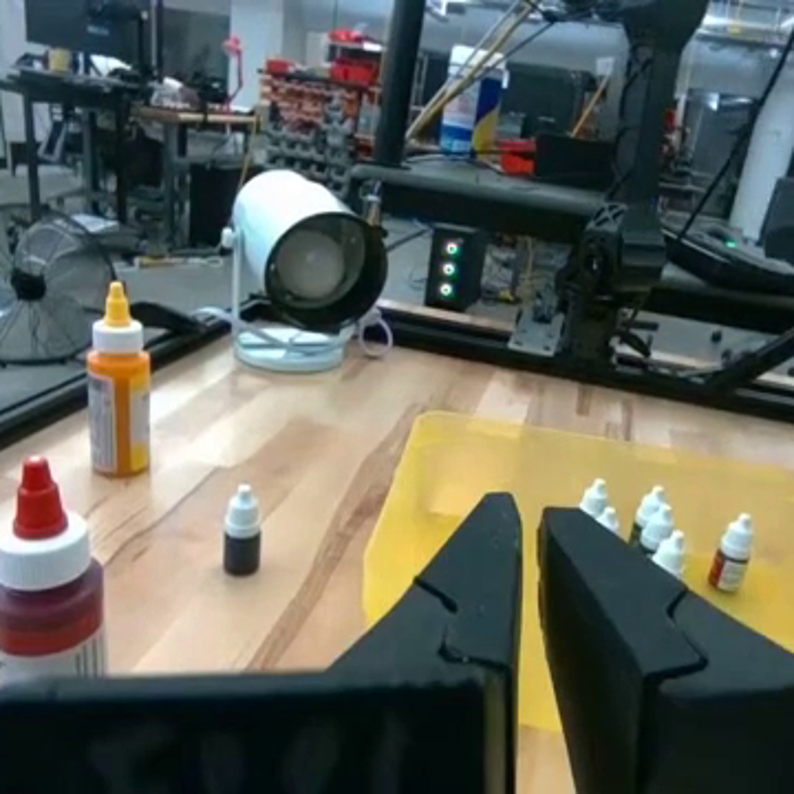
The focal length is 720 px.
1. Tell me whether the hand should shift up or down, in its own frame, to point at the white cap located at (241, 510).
Down.
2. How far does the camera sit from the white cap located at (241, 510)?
About 39.4 cm.
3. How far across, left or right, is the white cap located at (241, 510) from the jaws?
13.8 cm to the left.
